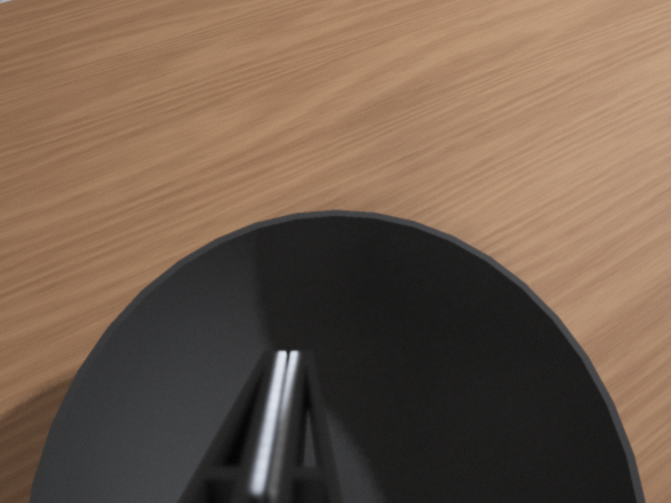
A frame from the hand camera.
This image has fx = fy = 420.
Now find how far the spot at (385, 118) is from the bowl near (396, 375). Give it in cm.
17.1 centimetres.
Which is nearer to the camera, would you say: the spot at (186, 244) or the bowl near (396, 375)?
The bowl near (396, 375).
The spot at (354, 57) or the spot at (373, 304), which one's closer?
The spot at (373, 304).
Please verify whether the lens is less than 30 centimetres from the spot at (45, 344).
Yes.
Could you work out the distance between the spot at (502, 128) and the spot at (354, 57)? Give it in cm.
11.8 centimetres.
